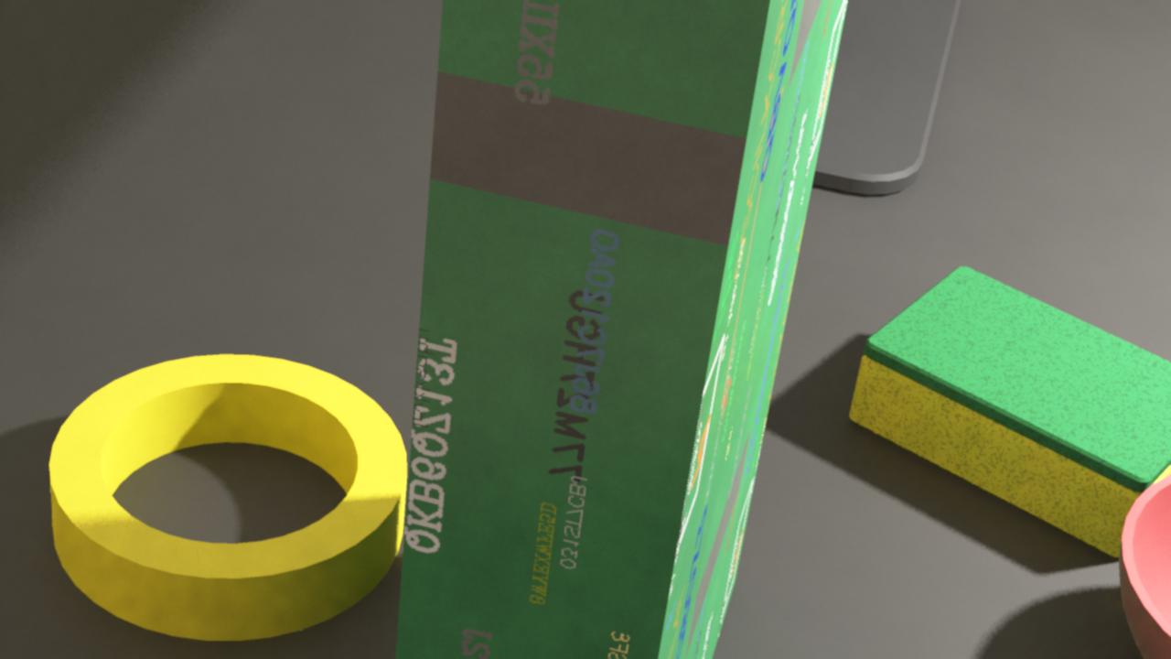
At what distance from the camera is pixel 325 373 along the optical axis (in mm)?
673

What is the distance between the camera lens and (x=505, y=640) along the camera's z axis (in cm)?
42.9

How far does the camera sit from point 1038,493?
68.2cm

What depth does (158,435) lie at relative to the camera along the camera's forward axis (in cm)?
66.3

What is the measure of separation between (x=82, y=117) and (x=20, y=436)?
200mm

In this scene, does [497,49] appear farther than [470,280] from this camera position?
No

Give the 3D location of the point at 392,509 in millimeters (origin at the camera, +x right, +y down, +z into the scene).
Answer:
(-57, 53, 623)

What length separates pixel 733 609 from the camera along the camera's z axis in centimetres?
63.8

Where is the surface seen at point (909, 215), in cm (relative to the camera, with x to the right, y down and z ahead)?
(12.8, -4.5, 83.5)

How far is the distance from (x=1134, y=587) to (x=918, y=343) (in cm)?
13.3

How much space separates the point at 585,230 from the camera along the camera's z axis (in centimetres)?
37.0

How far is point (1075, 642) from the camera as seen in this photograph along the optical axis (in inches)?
25.28

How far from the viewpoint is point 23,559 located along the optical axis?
62.4 cm

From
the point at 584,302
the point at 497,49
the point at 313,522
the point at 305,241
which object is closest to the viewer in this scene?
the point at 497,49

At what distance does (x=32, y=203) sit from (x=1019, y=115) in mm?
415

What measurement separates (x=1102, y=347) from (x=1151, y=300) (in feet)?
0.33

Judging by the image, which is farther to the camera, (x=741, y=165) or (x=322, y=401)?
(x=322, y=401)

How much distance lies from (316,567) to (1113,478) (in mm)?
250

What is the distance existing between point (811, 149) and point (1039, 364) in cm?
20.6

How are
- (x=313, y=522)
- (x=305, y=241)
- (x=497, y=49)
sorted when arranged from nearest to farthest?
(x=497, y=49), (x=313, y=522), (x=305, y=241)

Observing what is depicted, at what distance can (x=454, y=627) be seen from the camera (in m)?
0.43

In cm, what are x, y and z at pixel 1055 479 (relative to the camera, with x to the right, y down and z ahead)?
(15.0, 4.8, 67.6)
